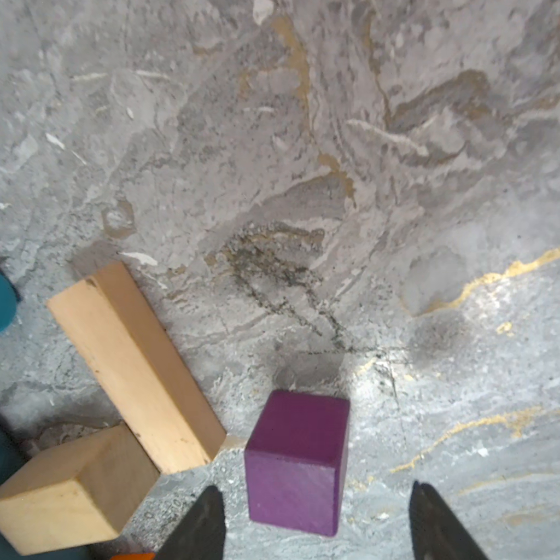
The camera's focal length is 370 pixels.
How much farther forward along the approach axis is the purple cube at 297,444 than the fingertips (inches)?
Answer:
around 0.8 in
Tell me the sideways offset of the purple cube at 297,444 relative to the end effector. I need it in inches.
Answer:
left: 0.3 in
